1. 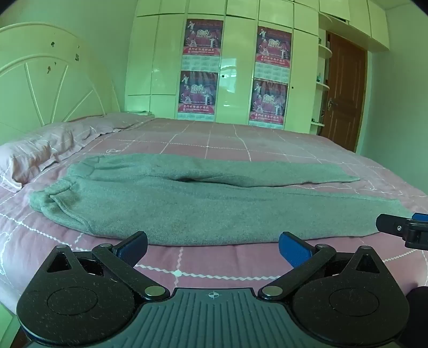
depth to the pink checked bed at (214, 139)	83 cm
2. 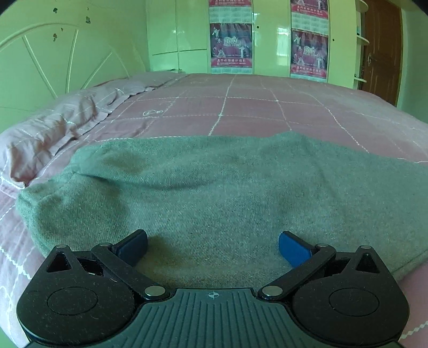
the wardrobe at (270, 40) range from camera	139 cm
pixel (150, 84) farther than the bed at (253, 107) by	31 cm
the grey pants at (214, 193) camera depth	19 cm
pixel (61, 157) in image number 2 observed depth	30 cm
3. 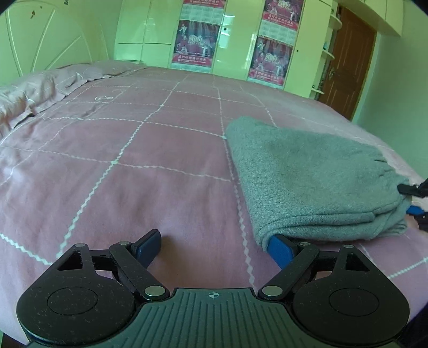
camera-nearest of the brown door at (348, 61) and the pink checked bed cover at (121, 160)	the pink checked bed cover
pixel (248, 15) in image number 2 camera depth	127 cm
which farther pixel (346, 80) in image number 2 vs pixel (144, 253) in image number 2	pixel (346, 80) in image number 2
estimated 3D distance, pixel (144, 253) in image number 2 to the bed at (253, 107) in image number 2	45 cm
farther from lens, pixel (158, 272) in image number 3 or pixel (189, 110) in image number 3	pixel (189, 110) in image number 3
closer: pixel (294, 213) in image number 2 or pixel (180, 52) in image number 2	pixel (294, 213) in image number 2
